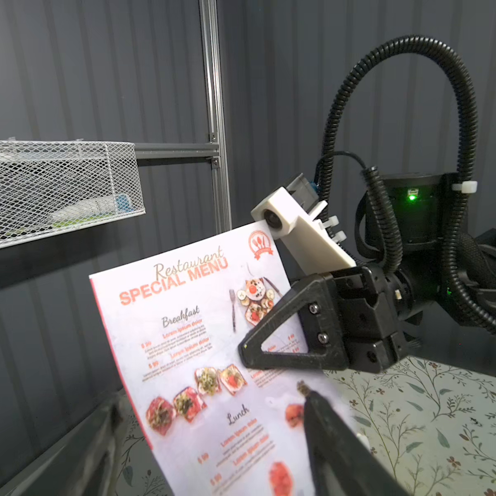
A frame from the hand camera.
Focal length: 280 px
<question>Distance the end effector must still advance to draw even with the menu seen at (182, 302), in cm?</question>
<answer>roughly 9.1 cm</answer>
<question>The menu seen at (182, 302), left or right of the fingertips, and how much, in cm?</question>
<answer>1.9 cm to the left</answer>
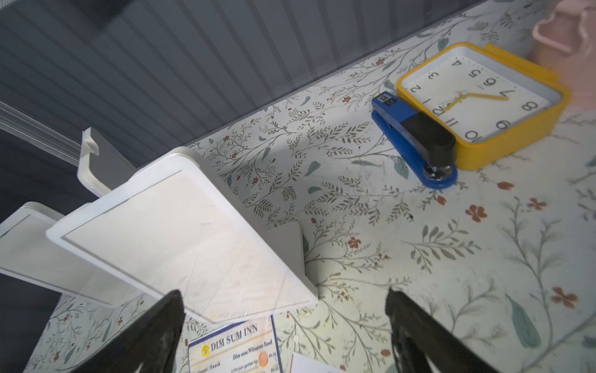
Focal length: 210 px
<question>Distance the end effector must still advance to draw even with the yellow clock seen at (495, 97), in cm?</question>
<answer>roughly 18.8 cm</answer>
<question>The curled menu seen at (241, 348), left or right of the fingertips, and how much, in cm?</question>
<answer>6.2 cm to the left</answer>
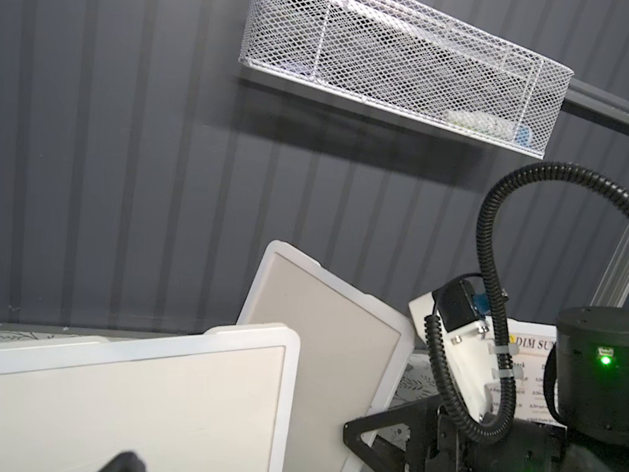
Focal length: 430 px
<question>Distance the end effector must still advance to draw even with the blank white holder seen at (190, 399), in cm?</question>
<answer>roughly 10.6 cm</answer>
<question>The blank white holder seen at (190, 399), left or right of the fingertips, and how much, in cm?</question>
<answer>8.6 cm to the left</answer>
